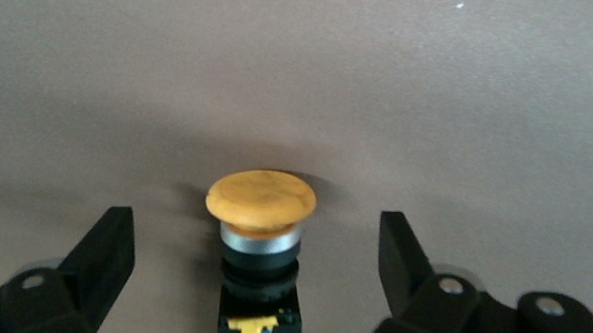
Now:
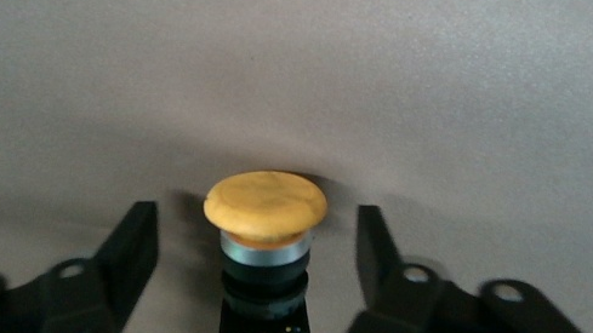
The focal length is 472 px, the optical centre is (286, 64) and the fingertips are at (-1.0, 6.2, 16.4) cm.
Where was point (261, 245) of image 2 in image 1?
[257, 235]
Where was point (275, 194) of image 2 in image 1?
[270, 190]
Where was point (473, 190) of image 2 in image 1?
[449, 187]
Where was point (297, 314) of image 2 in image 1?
[289, 297]
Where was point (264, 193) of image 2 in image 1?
[260, 189]
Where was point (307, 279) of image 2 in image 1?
[298, 266]
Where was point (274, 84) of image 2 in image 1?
[268, 91]
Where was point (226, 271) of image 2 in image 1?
[225, 259]
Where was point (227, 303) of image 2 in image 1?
[226, 287]
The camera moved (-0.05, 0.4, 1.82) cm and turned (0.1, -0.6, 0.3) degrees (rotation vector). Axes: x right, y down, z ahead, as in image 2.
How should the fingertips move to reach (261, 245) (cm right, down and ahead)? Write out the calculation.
In image 1: (257, 235)
Lens distortion: small
Without the rotation = (257, 235) rotated by (-0.1, 0.6, -0.3) degrees = (263, 236)
Shift in y = 236 - 245 = -9 px, too small to triangulate
Depth by eye ~ 13.8 cm
Right of the camera = (x - centre x) * depth / focal length = (261 - 286) * 13.8 / 472 = -0.7 cm
Down from the camera = (y - centre y) * depth / focal length = (245 - 64) * 13.8 / 472 = 5.3 cm
Offset = (right, down, depth) - fingertips = (-0.7, 5.3, 13.8) - (-1.0, 6.2, 16.4) = (0.3, -0.9, -2.6) cm
Between the fingers? maybe
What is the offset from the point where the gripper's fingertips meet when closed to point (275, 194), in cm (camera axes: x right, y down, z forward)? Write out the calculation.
In image 1: (270, 190)
Lens distortion: small
Without the rotation = (270, 190) rotated by (-0.1, 0.6, -0.3) degrees = (276, 191)
Shift in y = 191 - 194 = -3 px, too small to triangulate
Depth by eye ~ 14.8 cm
Right of the camera = (x - centre x) * depth / focal length = (275 - 286) * 14.8 / 472 = -0.3 cm
Down from the camera = (y - centre y) * depth / focal length = (194 - 64) * 14.8 / 472 = 4.1 cm
Offset = (right, down, depth) - fingertips = (-0.3, 4.1, 14.8) - (-1.0, 6.2, 16.4) = (0.7, -2.1, -1.6) cm
Between the fingers? no
